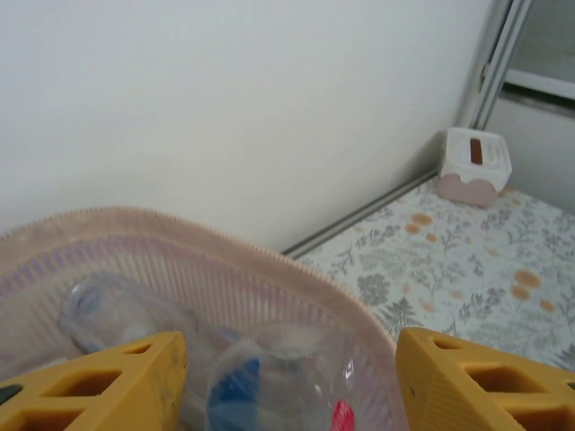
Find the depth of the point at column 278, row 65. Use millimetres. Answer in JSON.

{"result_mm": 458}

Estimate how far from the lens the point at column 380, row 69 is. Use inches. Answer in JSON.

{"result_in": 23.3}

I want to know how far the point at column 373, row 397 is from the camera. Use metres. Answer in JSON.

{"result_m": 0.167}

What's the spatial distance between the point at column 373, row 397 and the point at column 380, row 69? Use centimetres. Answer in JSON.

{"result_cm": 55.4}

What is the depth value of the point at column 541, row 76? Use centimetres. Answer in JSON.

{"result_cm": 76.4}

